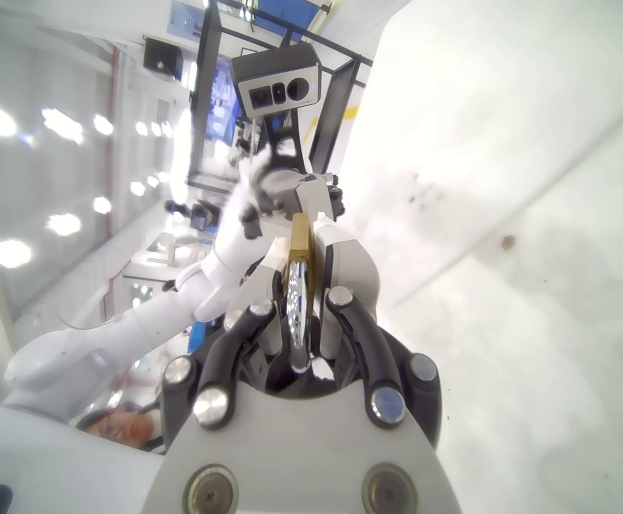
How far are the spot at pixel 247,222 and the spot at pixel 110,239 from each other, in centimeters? 557.9
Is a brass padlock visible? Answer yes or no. Yes.
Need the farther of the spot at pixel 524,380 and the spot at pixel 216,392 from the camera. spot at pixel 524,380
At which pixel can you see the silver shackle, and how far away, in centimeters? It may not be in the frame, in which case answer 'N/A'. 297,296, 9.8 centimetres
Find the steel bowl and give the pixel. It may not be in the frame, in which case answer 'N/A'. N/A
